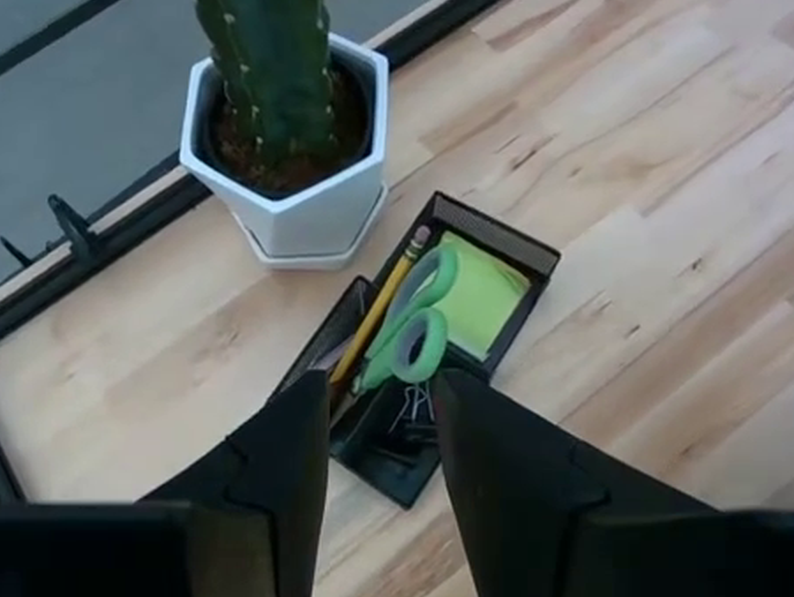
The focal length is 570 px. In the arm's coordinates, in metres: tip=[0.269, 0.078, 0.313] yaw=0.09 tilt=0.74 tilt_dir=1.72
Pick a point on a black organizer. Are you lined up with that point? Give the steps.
Black organizer: pixel (397, 477)
Spot straight below the gripper: (373, 495)
Offset right in the image ≈ 0.017 m
Offset up in the image ≈ 0.012 m
Image right, in the arm's axes = (cos(yaw), sin(yaw)) = (cos(0.09), sin(0.09)) = (0.996, 0.090)
Image up, in the arm's axes = (-sin(yaw), cos(yaw)) = (-0.090, 0.996)
Move = offset right × image right + offset up × image up = 0.017 × (0.996, 0.090) + 0.012 × (-0.090, 0.996) = (0.016, 0.013) m
Target = tip + move = (0.269, 0.078) + (0.016, 0.013) = (0.285, 0.091) m
Distance to move = √(0.016² + 0.013²) = 0.021 m
Lined up (within 0.02 m)? 0.021 ≥ 0.02, so no
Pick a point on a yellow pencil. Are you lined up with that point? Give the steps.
Yellow pencil: pixel (348, 361)
Spot straight below the gripper: (373, 495)
Offset right in the image ≈ -0.015 m
Offset up in the image ≈ 0.077 m
Image right, in the arm's axes = (cos(yaw), sin(yaw)) = (cos(0.09), sin(0.09)) = (0.996, 0.090)
Image up, in the arm's axes = (-sin(yaw), cos(yaw)) = (-0.090, 0.996)
Move = offset right × image right + offset up × image up = -0.015 × (0.996, 0.090) + 0.077 × (-0.090, 0.996) = (-0.022, 0.075) m
Target = tip + move = (0.269, 0.078) + (-0.022, 0.075) = (0.247, 0.153) m
Distance to move = √((-0.022)² + 0.075²) = 0.078 m
Lined up (within 0.02 m)? 0.078 ≥ 0.02, so no
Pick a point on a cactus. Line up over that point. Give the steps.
Cactus: pixel (262, 11)
Spot straight below the gripper: (373, 495)
Offset right in the image ≈ -0.049 m
Offset up in the image ≈ 0.202 m
Image right, in the arm's axes = (cos(yaw), sin(yaw)) = (cos(0.09), sin(0.09)) = (0.996, 0.090)
Image up, in the arm's axes = (-sin(yaw), cos(yaw)) = (-0.090, 0.996)
Move = offset right × image right + offset up × image up = -0.049 × (0.996, 0.090) + 0.202 × (-0.090, 0.996) = (-0.067, 0.197) m
Target = tip + move = (0.269, 0.078) + (-0.067, 0.197) = (0.202, 0.275) m
Distance to move = √((-0.067)² + 0.197²) = 0.208 m
Already lined up (within 0.02 m)? 0.208 ≥ 0.02, so no
